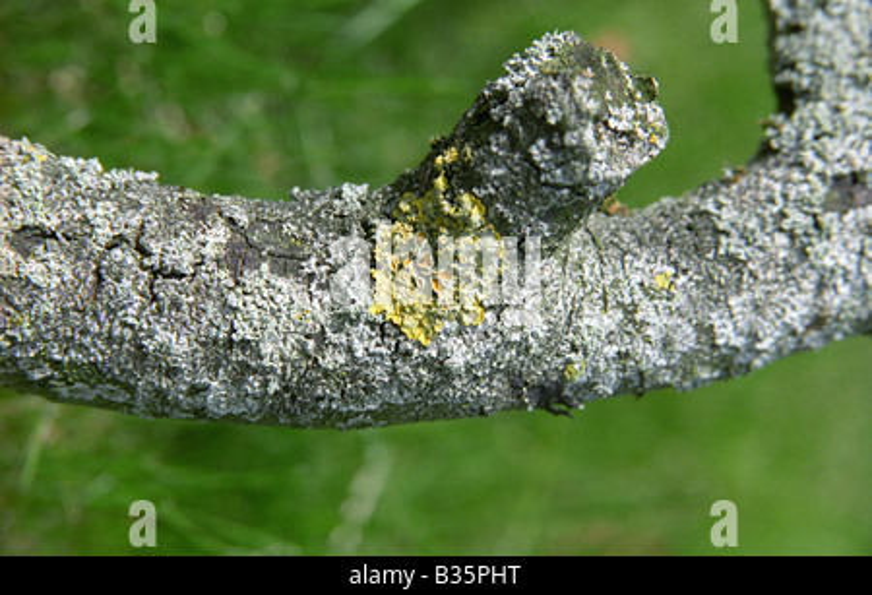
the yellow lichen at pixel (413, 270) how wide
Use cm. 3.3cm
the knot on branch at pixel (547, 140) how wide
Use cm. 4.6cm
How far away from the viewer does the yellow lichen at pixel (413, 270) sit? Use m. 0.300m
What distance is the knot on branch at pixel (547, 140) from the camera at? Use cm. 28.1cm
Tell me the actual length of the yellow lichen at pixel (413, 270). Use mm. 54mm
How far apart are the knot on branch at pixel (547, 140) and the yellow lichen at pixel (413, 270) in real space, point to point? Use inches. 2.1in
